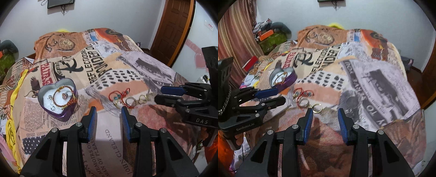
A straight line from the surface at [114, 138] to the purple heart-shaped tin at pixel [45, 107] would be 15 cm long.
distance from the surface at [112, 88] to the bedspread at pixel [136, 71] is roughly 11 cm
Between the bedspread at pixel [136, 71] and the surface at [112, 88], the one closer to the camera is the surface at [112, 88].
